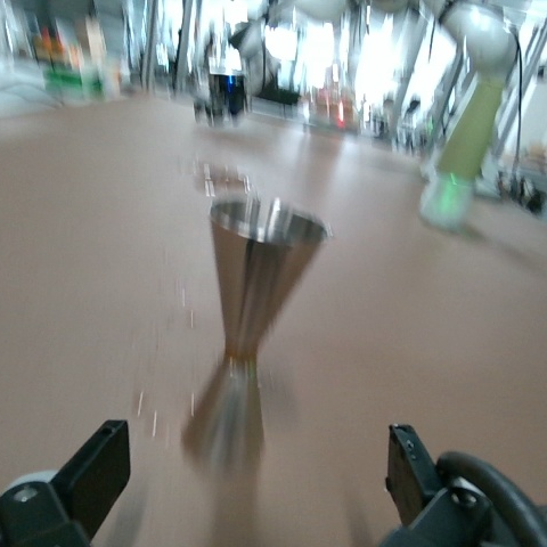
**Which direction and how far sideways to align the fingertips with the jigger @ (x=251, y=331)?**
0.9 cm to the left to line up with the jigger @ (x=251, y=331).

**What's the depth of the jigger @ (x=251, y=331) in this frame?**
Its depth is about 23.3 cm.

